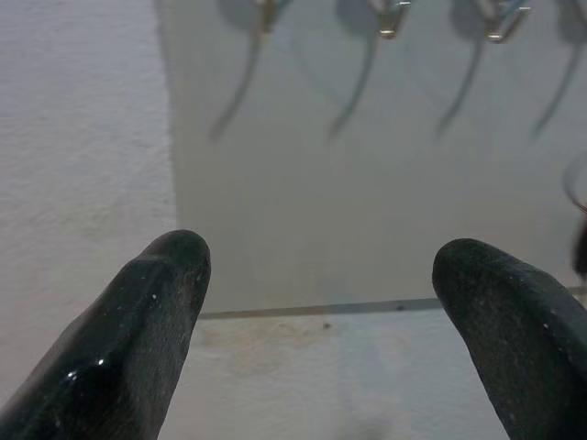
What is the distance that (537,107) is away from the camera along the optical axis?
0.686 ft

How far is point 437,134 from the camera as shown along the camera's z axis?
208 millimetres

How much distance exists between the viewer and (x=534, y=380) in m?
0.064

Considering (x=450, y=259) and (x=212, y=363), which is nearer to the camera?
(x=450, y=259)

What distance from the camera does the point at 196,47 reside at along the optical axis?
0.179m

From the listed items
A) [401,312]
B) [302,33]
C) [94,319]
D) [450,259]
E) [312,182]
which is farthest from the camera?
[401,312]

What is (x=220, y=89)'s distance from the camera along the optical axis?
18.8cm

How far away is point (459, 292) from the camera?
90 mm

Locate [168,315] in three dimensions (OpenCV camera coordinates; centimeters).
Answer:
(-2.5, 1.9, 7.2)

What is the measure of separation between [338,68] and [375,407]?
267mm

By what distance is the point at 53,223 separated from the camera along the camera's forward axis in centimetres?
21.6

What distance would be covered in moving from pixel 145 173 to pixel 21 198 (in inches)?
2.85

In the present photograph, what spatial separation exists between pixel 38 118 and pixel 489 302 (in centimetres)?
22.0

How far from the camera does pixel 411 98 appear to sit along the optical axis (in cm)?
19.9

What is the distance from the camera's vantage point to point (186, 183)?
8.30 inches

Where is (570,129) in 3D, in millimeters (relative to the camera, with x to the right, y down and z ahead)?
(158, -53, 217)

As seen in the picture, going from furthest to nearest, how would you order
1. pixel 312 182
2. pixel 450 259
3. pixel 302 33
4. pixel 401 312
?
pixel 401 312
pixel 312 182
pixel 302 33
pixel 450 259

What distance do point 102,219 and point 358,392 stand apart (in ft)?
0.759

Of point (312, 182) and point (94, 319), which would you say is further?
point (312, 182)

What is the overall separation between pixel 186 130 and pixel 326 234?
100 millimetres

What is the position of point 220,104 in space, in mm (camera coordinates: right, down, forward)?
(-41, -60, 191)

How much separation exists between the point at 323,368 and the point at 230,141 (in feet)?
0.615

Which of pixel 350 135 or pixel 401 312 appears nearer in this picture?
pixel 350 135
